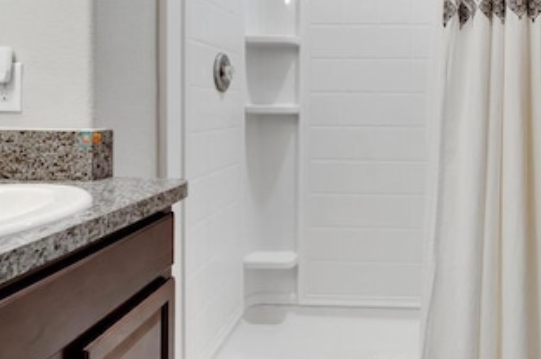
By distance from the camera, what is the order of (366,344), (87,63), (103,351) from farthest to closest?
(366,344), (87,63), (103,351)

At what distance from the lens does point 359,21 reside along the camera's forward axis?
2163 mm

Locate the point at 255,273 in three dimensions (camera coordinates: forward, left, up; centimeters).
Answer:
(250, 4, -47)

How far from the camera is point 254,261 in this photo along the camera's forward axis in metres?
2.41

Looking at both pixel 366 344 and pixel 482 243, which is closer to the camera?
pixel 482 243

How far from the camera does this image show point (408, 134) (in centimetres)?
219

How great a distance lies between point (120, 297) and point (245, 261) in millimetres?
1552

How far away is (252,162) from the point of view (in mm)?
2433

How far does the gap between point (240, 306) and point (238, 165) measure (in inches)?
26.9

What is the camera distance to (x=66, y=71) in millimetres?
1227

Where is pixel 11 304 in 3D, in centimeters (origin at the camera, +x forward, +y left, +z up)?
(65, 29, -14)

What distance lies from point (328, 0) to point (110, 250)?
1777 millimetres

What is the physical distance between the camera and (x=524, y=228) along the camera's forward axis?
4.15ft

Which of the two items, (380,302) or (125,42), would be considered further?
(380,302)

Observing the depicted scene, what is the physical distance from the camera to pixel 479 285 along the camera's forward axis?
1.36 meters

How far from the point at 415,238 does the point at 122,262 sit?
170cm

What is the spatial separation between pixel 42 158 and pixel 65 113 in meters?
0.12

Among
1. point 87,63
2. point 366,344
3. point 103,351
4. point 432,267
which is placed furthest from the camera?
point 366,344

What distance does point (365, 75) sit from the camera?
220 cm

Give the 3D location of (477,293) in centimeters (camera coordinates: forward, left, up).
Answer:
(137, -66, -37)

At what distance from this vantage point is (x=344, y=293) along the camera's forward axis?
2.37 metres

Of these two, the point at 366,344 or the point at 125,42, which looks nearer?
the point at 125,42

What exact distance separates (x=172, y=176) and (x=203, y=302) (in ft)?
1.99
